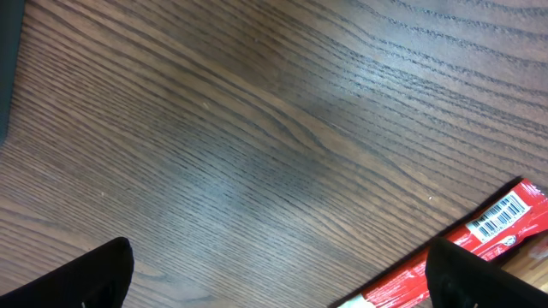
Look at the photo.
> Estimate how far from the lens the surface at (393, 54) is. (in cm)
14.5 cm
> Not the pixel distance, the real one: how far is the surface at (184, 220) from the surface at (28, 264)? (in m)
0.147 m
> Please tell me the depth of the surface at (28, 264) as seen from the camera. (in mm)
224 mm
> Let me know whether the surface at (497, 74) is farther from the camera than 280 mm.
no
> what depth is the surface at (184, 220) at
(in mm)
195 mm
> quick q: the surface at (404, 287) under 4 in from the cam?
no
